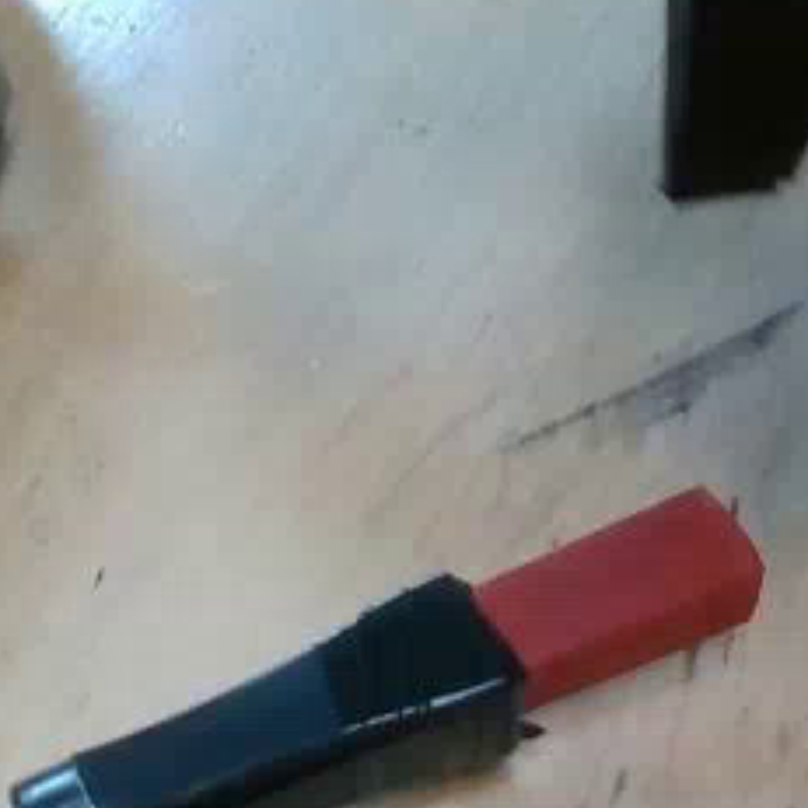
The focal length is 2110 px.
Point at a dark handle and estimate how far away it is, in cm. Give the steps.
Location: (407, 701)
Opposite edges: (273, 670), (340, 805)
Apparent span = √((340 − 273)² + (805 − 670)²) = 151 px
Real span ≈ 2.4 cm
Depth = focal length × real span / apparent span = 2110 × 2.4 / 151 = 33.5 cm
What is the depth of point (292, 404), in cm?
41.1
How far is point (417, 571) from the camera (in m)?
0.39
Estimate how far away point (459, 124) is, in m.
0.46
